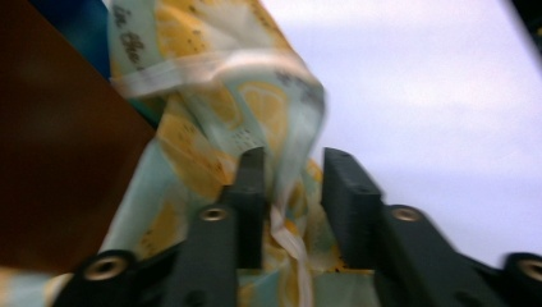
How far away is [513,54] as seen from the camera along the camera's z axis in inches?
6.58

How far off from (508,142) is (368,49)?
102mm

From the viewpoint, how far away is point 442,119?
0.148 m

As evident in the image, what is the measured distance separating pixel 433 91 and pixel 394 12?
9.2 centimetres

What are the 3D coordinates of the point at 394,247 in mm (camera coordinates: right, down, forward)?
(27, 20, 60)

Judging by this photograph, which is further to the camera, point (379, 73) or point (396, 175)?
point (379, 73)

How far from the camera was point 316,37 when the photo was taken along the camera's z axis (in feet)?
0.696

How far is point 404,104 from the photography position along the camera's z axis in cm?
15.9

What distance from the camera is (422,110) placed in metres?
0.154

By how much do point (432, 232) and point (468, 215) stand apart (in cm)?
7.4

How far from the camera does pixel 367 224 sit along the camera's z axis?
0.244 feet

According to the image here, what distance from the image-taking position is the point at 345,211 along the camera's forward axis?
7.7cm

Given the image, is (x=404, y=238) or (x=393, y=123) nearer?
(x=404, y=238)

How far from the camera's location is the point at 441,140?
141mm

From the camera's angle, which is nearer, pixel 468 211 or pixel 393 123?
pixel 468 211

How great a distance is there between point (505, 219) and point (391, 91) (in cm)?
8.7

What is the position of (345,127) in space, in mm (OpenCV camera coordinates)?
(43, -15, 157)
